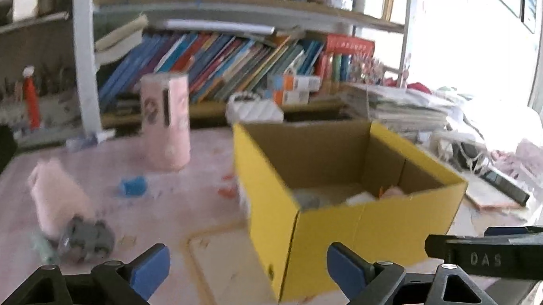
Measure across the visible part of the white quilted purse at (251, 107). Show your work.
Physical size: about 12.7 cm
Edges: (225, 110), (278, 105)
Size in the image = sqrt((278 - 225)^2 + (110 - 105)^2) = 53 px
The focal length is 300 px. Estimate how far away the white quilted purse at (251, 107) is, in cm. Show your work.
Distance from the camera = focal length * physical size / size in the image = 300 * 12.7 / 53 = 71.9 cm
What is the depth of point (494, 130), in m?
1.372
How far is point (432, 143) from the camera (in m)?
0.641
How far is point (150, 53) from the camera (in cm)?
64.3
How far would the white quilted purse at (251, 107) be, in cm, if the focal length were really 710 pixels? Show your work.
Distance from the camera = focal length * physical size / size in the image = 710 * 12.7 / 53 = 170.1 cm
